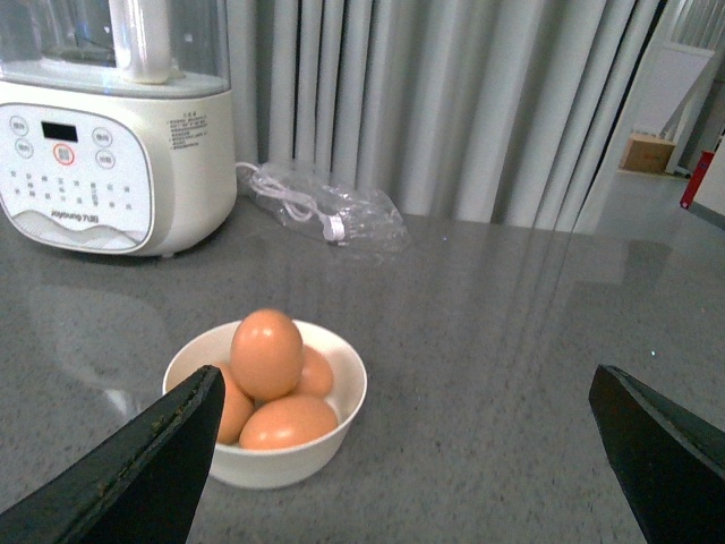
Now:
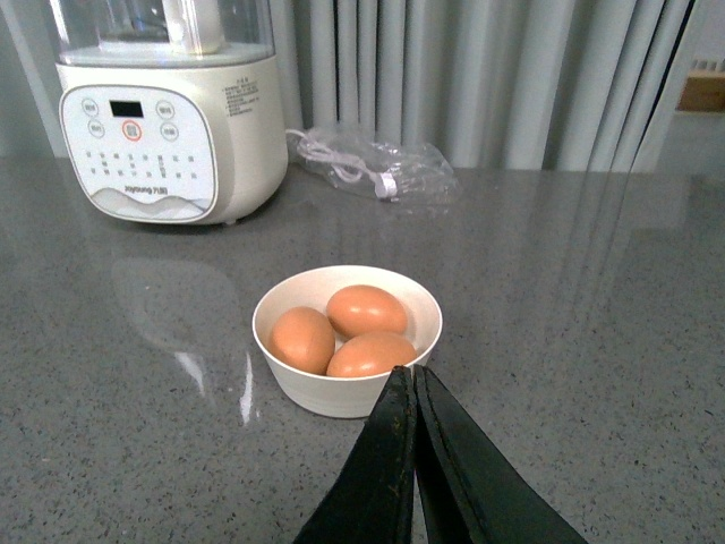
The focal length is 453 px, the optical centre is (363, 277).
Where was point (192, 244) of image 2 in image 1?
[121, 276]
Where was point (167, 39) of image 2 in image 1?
[113, 63]
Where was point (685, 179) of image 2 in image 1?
[621, 243]
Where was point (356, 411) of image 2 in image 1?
[268, 482]
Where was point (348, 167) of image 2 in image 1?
[299, 205]
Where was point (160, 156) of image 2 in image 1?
[93, 184]
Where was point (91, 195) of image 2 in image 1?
[12, 216]
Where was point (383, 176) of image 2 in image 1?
[332, 219]
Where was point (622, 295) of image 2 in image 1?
[554, 360]
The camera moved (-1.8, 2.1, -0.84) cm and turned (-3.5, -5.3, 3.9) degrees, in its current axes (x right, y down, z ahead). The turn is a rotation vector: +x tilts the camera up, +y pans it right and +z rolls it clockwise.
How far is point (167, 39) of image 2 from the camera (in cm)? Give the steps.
In image 1: (113, 63)
Lens distortion: small
Corrected for the turn = (113, 63) rotated by (3.5, 5.3, -3.9) degrees = (144, 55)
Disparity in x = 144 - 167 = -23 px
Pixels from centre = 144 - 363 = -219 px
Depth = (focal length * move right - pixels from centre * move ahead) / disparity = (453 * (-1.8) - (-219) * (-0.84)) / (-23) = (-815.4 - 183.96) / (-23) = -999.36 / (-23) = 43.5 cm
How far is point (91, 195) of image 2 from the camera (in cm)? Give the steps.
In image 1: (12, 216)
Lens distortion: small
Corrected for the turn = (12, 216) rotated by (3.5, 5.3, -3.9) degrees = (68, 214)
Disparity in x = 68 - 91 = -23 px
Pixels from centre = 68 - 363 = -295 px
Depth = (focal length * move right - pixels from centre * move ahead) / disparity = (453 * (-1.8) - (-295) * (-0.84)) / (-23) = (-815.4 - 247.8) / (-23) = -1063.2 / (-23) = 46.2 cm
